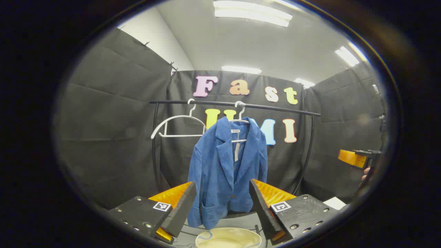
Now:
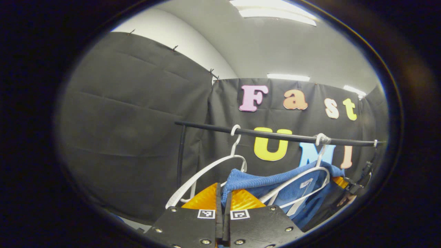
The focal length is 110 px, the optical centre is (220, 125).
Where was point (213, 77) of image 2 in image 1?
[173, 69]
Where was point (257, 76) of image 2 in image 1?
[210, 68]
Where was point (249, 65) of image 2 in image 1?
[206, 57]
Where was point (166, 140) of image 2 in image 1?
[135, 122]
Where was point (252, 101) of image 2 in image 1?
[204, 88]
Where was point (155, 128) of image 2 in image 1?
[126, 113]
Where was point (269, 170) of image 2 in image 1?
hidden
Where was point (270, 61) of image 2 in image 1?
[226, 54]
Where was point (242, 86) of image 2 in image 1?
[197, 77]
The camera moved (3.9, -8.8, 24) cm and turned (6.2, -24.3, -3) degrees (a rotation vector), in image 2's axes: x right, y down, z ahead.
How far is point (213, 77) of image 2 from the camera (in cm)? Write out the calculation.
In image 1: (173, 69)
Lens distortion: too large to triangulate
Depth ≈ 135.3 cm
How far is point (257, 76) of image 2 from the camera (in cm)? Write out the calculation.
In image 1: (210, 68)
Lens distortion: too large to triangulate
Depth ≈ 297.6 cm
